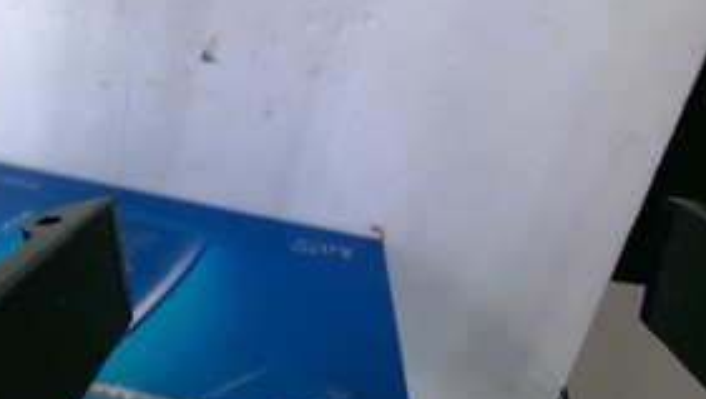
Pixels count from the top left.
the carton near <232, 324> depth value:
20.1 cm.
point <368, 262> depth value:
28.3 cm.
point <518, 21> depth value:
28.3 cm.
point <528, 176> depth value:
31.0 cm.
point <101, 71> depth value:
28.2 cm.
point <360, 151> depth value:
30.1 cm.
